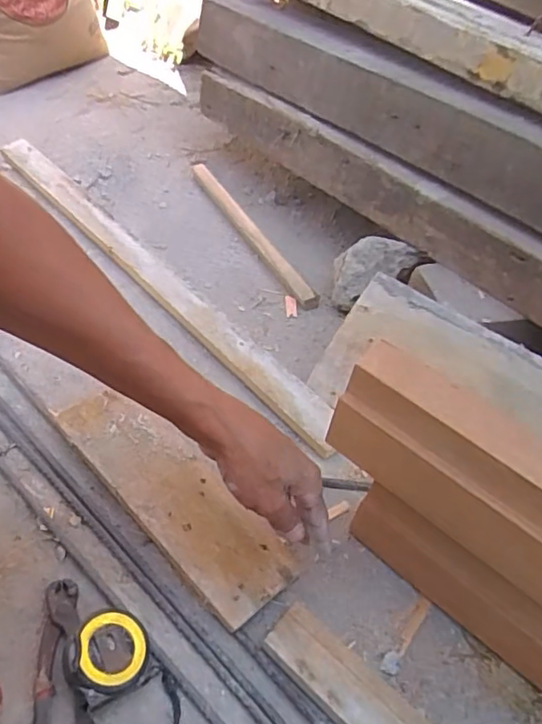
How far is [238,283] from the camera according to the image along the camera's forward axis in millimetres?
826

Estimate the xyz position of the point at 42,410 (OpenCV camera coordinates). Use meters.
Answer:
(-0.266, 0.057, 0.644)

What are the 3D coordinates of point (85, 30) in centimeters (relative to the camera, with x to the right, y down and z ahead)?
(-36.5, -64.6, 112.5)

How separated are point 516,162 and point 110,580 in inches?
24.65

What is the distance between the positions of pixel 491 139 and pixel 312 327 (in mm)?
305

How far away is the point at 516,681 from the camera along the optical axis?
0.519 metres

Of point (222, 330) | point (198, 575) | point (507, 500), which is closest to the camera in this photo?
point (507, 500)

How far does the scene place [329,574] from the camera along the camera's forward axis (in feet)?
1.881

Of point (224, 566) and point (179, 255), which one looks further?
point (179, 255)

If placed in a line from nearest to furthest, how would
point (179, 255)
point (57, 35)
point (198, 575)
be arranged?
point (198, 575) → point (179, 255) → point (57, 35)

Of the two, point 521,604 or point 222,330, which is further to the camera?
point 222,330

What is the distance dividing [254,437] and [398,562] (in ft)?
0.837

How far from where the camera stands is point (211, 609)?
51.0cm

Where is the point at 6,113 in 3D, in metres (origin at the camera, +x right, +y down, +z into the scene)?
(-0.479, -0.445, 1.020)

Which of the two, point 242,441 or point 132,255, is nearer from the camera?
point 242,441

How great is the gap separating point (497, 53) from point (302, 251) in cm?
34.8

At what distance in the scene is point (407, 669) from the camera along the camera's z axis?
525 millimetres

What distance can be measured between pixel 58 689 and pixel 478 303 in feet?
1.993

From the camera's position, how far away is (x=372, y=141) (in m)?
0.778

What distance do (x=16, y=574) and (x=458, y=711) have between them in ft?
1.409

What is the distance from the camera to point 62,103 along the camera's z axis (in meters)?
1.092

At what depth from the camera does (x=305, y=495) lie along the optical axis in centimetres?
45.4

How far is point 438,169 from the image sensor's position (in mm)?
713
